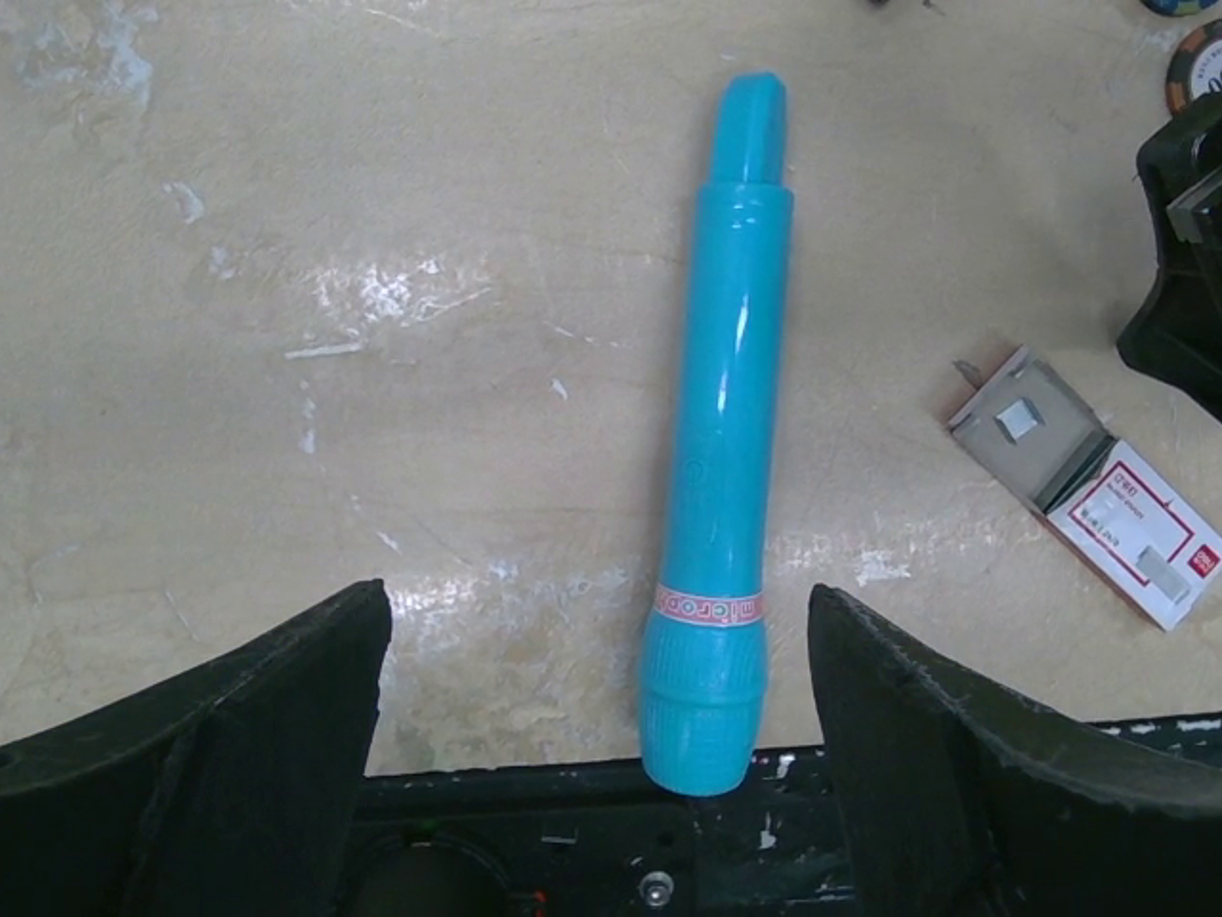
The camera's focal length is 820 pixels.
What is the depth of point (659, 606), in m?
0.275
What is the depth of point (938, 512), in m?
0.305
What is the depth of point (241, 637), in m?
0.297
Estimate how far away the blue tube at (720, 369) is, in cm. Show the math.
True size: about 23.2 cm
Endpoints: (697, 795), (737, 78)
Apparent size = sqrt((737 - 697)^2 + (795 - 78)^2) = 718 px
Depth = focal length * true size / apparent size = 820 * 23.2 / 718 = 26.5 cm
